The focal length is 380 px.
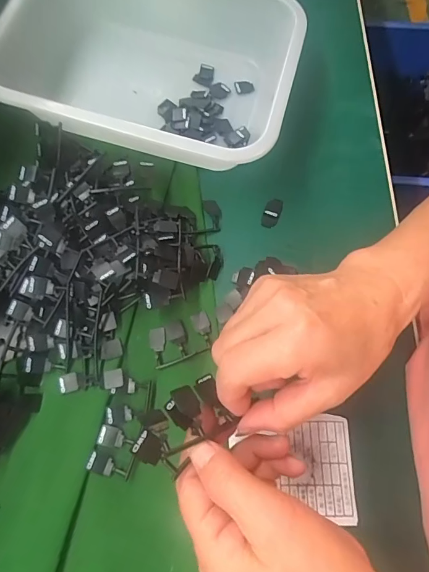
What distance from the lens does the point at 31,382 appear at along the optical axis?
0.996 feet

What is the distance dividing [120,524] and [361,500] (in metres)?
0.169

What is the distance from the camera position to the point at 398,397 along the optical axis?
0.946ft

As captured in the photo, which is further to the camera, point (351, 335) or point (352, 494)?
point (352, 494)

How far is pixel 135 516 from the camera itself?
280 mm

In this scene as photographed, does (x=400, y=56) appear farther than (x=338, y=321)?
Yes

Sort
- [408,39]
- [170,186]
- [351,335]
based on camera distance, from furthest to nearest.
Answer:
[408,39], [170,186], [351,335]

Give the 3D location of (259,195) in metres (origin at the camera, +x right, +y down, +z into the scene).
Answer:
(0.041, -0.083, 0.343)

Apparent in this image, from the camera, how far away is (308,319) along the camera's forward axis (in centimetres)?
19.1

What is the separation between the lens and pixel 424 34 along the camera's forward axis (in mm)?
952

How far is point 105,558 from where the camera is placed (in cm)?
27.3

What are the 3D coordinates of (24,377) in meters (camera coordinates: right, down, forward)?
(-0.146, 0.070, 0.301)

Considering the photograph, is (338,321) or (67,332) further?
(67,332)

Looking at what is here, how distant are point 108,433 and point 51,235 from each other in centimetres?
15.5

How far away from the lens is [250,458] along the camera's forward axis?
235mm

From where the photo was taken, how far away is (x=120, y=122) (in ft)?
0.936

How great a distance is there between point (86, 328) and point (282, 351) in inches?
6.97

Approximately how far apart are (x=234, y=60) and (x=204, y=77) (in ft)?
0.139

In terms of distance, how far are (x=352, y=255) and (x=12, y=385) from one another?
0.871 feet

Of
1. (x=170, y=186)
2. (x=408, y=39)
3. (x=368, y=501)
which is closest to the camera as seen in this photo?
(x=368, y=501)

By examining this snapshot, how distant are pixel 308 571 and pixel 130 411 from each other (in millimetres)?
164

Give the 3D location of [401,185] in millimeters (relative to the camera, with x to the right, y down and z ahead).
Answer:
(410, -223, 819)

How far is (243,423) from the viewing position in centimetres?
22.2
